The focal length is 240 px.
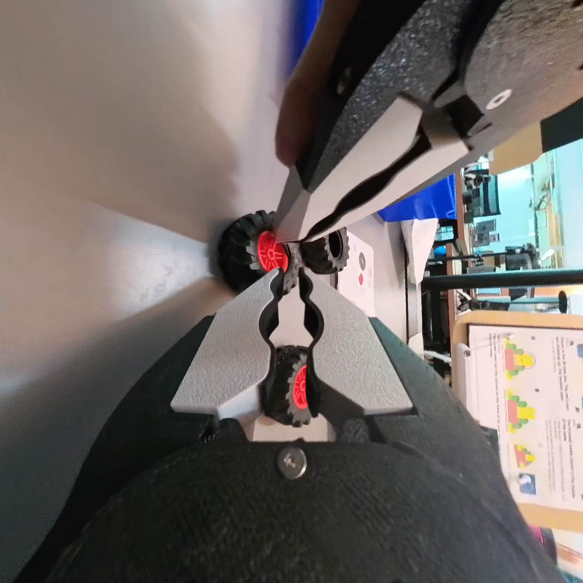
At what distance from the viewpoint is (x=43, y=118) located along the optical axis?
9.1 centimetres

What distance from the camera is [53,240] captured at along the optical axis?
0.302 ft

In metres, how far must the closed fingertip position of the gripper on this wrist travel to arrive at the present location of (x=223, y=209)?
0.057

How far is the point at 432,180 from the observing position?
0.118 metres

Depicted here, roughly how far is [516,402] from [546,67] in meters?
0.532

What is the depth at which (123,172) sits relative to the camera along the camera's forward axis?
112mm

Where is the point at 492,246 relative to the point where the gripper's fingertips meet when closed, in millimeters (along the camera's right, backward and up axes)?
(3968, -4665, 880)

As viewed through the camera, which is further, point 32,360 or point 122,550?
point 32,360

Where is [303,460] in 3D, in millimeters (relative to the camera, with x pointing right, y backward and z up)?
(2, -51, -35)

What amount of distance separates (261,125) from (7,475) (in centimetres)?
22.7

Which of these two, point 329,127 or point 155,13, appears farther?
point 155,13

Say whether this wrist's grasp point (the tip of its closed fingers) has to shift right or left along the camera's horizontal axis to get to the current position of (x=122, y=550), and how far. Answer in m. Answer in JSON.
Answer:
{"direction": "left", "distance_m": 0.027}

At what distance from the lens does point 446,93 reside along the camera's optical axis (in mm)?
69

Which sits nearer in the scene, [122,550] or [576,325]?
[122,550]

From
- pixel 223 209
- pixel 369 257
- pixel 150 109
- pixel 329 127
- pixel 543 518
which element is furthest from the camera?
pixel 543 518

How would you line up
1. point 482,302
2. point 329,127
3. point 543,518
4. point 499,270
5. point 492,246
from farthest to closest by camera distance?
point 492,246
point 499,270
point 482,302
point 543,518
point 329,127

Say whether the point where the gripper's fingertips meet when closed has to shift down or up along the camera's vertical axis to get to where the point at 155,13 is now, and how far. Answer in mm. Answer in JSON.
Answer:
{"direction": "up", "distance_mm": 129}

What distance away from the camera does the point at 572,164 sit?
4398 mm

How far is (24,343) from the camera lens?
85 millimetres

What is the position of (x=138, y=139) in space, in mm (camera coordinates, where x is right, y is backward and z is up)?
(-73, -117, 73)

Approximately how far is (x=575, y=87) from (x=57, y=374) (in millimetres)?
201

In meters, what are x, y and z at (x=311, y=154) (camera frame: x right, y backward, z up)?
(0.007, -0.084, 0.047)

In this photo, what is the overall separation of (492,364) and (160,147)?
1.817ft

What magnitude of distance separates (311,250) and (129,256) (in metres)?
0.137

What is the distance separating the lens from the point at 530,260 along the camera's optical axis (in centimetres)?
133.8

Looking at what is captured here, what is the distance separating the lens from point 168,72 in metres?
0.131

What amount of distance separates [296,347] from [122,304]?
113mm
